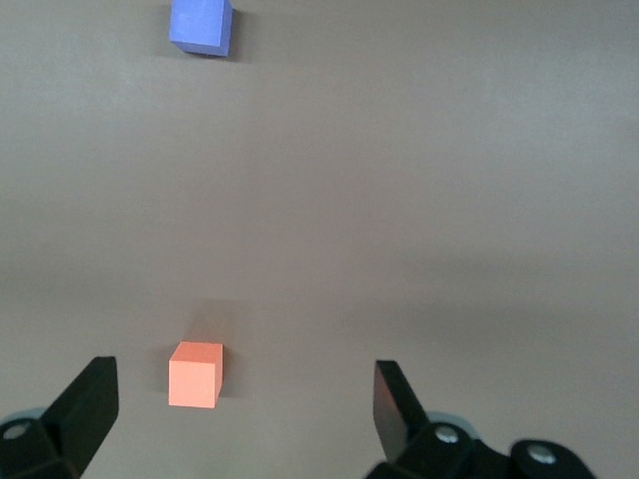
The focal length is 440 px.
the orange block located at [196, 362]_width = 7 cm
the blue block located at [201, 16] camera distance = 50 cm
